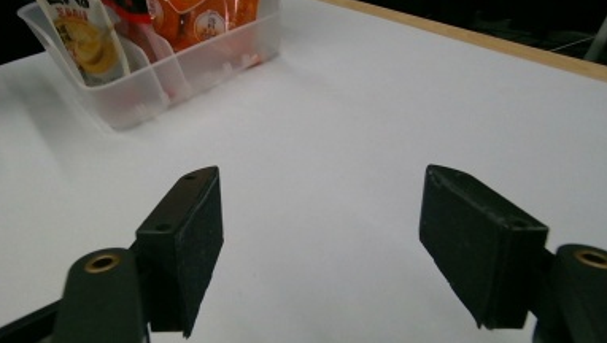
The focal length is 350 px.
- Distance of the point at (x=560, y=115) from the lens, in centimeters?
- 29.5 cm
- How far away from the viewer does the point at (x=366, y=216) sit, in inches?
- 9.2 in
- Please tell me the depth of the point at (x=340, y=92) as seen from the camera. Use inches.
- 13.5 in
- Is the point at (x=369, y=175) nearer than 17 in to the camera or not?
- yes
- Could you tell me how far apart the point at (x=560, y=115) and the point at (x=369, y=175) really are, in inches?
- 7.0 in
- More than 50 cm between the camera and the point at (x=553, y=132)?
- no
